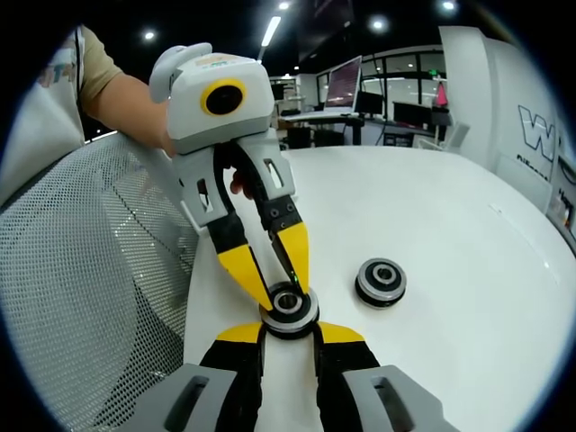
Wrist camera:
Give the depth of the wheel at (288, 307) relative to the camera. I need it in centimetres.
12.4 centimetres
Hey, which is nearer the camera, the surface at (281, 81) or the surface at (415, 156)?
The surface at (415, 156)
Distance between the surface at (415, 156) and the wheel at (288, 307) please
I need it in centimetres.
65.6 centimetres
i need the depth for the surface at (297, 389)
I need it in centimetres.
8.8 centimetres
